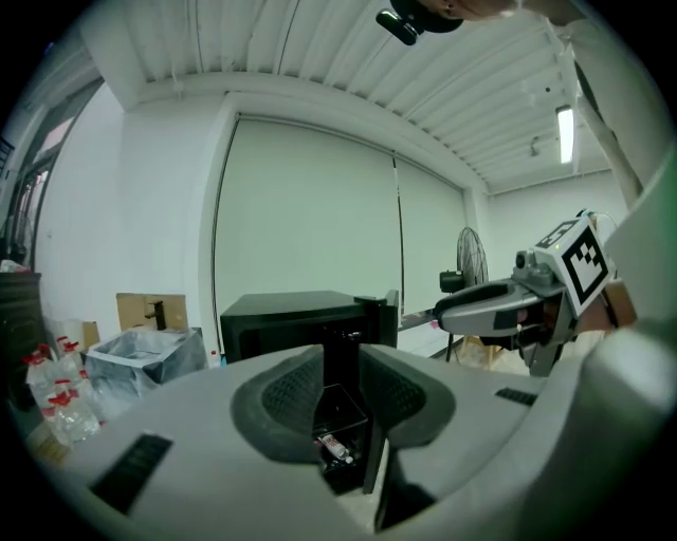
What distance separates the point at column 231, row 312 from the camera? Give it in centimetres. 29.3 cm
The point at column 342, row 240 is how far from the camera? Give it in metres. 1.346 m
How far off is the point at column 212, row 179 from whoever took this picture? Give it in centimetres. 83.1 cm
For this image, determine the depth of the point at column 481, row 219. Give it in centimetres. 231.8 cm
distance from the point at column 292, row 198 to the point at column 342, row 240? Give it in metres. 0.534 m
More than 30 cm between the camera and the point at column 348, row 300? Yes
